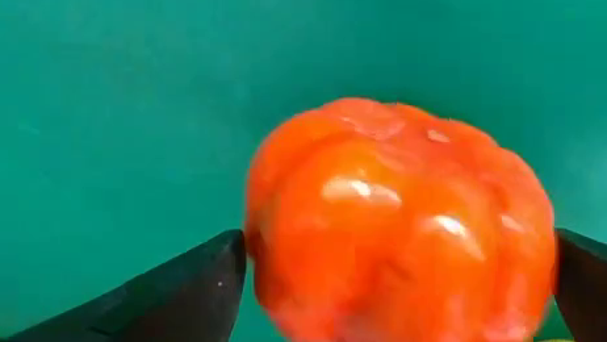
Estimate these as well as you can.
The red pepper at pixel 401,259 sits 2.3 cm from the gripper's fingertips.
